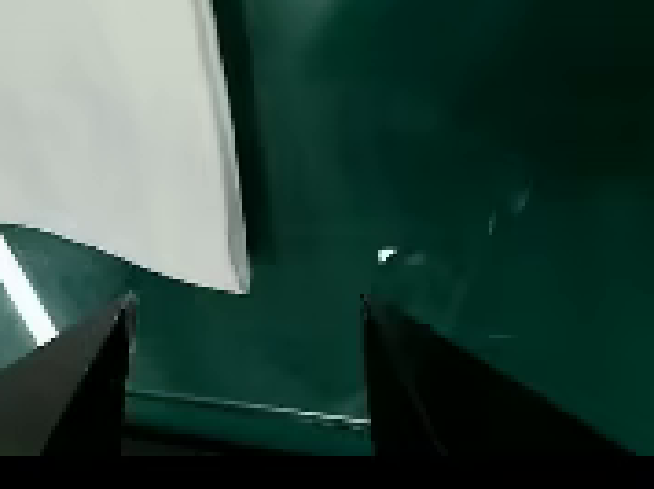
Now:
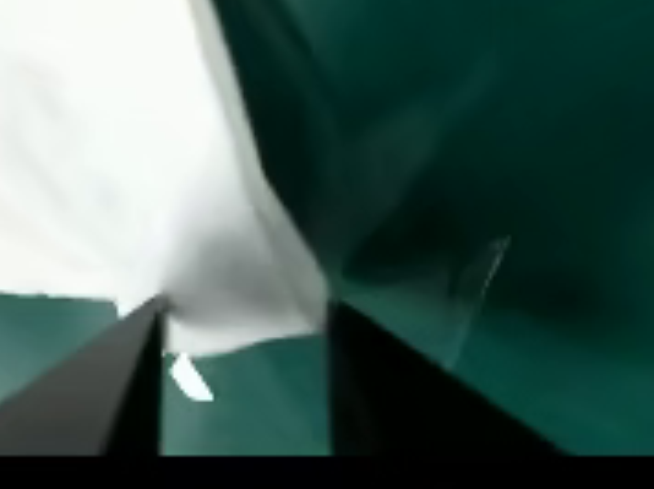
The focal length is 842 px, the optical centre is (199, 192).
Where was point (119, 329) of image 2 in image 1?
on the gripper
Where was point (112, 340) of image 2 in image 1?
on the gripper
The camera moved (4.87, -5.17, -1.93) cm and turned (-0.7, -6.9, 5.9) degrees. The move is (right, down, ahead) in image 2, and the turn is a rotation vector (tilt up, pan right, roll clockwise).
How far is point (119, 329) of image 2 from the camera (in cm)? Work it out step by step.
Match in image 1: it moves with the camera, so can't triangulate
Estimated depth ≈ 14.8 cm
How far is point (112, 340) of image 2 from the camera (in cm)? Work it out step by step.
Match in image 1: it moves with the camera, so can't triangulate
Estimated depth ≈ 14.2 cm
